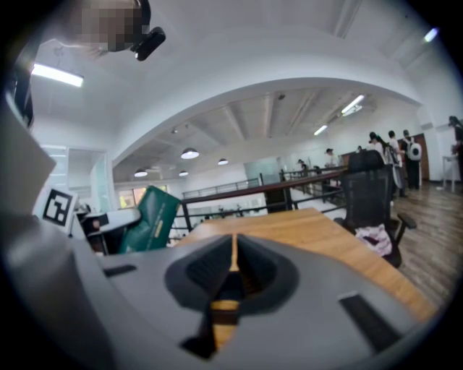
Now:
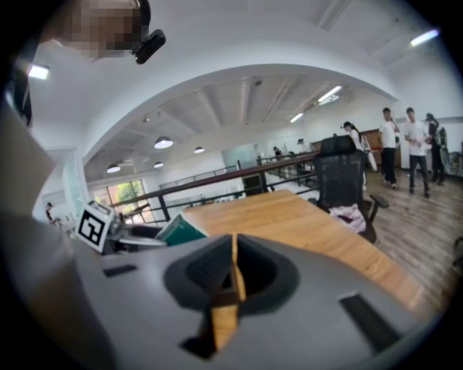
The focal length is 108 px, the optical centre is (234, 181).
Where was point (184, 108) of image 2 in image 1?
[210, 121]
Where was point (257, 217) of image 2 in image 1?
[282, 237]
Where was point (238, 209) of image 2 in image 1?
[261, 226]
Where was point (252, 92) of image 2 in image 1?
[276, 106]
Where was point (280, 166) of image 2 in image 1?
[304, 183]
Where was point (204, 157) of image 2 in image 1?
[227, 169]
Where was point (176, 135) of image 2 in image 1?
[202, 147]
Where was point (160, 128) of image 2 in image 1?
[188, 140]
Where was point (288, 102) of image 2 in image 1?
[311, 114]
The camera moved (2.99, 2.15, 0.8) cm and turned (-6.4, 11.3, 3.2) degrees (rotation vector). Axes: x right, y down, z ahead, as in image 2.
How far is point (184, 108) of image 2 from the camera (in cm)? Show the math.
Same point in image 1: (210, 121)
Lens distortion: too large to triangulate
Depth by eye ≈ 336.6 cm
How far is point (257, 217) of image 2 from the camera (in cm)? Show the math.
Same point in image 1: (282, 237)
Lens distortion: too large to triangulate
Depth by eye ≈ 56.8 cm
